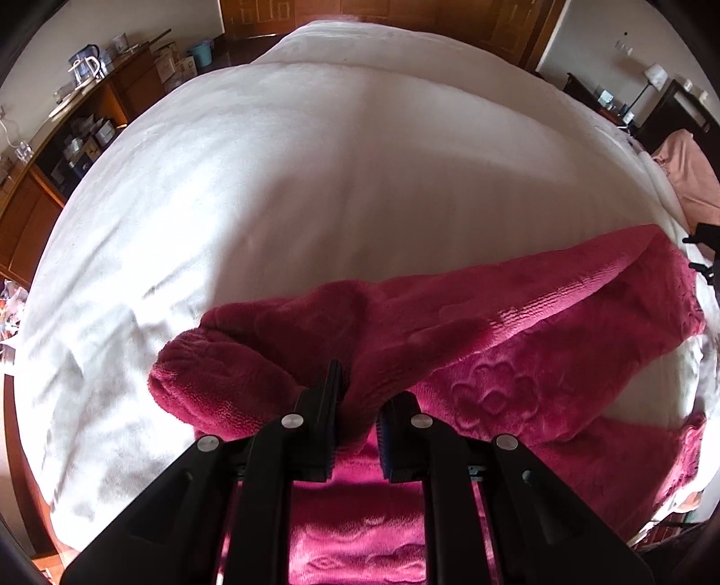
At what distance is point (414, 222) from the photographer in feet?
0.809

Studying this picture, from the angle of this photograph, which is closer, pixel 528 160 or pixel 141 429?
pixel 141 429

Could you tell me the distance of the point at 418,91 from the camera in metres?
0.287

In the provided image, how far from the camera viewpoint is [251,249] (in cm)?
23.3

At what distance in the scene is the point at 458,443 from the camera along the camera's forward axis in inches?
2.60

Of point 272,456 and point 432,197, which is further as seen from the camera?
point 432,197

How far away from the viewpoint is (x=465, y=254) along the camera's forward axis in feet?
0.790

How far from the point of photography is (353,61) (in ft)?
1.024

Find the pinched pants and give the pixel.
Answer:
[518,342]

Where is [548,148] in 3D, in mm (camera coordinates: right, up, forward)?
(261, 205, 278)

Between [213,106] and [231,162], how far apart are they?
4.30 inches

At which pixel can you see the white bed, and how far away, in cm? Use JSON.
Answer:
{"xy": [315, 180], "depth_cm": 24.6}

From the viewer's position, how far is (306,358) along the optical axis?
0.139 metres

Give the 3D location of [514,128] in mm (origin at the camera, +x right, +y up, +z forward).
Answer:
(207, 224, 278)

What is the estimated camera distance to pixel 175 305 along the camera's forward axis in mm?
223

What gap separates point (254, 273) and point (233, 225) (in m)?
0.052

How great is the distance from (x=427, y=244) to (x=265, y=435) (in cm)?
21.3

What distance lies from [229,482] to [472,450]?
7.2 centimetres

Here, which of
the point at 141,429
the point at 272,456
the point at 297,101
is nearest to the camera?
the point at 272,456
